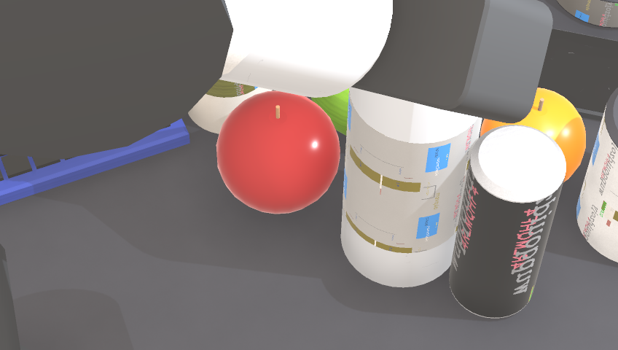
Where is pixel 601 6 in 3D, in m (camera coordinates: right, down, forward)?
(0.205, -0.118, 0.997)

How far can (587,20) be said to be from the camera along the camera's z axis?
101.3 cm

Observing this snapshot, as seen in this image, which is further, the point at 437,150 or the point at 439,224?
the point at 439,224

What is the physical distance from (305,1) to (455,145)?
0.31m

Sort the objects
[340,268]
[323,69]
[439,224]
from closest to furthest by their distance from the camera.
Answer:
[323,69] < [439,224] < [340,268]

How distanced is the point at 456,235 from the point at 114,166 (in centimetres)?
23.7

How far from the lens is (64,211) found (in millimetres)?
920

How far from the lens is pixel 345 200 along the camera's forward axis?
2.835ft

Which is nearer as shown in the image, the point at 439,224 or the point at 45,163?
the point at 439,224

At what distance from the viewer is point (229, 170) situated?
88.2 cm

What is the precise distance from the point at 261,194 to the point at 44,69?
47.6 cm

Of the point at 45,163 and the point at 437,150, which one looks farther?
the point at 45,163

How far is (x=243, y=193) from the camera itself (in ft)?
2.90

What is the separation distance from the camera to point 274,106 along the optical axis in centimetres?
88.0

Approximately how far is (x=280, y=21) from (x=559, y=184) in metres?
0.34

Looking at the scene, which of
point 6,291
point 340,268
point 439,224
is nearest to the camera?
point 6,291

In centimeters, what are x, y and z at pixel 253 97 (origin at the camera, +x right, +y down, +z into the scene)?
(-3.5, -4.9, 89.5)

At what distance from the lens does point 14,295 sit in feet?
2.90

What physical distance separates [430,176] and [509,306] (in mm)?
118

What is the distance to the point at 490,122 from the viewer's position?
0.91 m

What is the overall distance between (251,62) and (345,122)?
435 mm

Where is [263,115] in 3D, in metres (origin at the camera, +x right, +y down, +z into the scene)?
(-0.028, -0.037, 0.876)

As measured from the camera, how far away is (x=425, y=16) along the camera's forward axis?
1.706ft
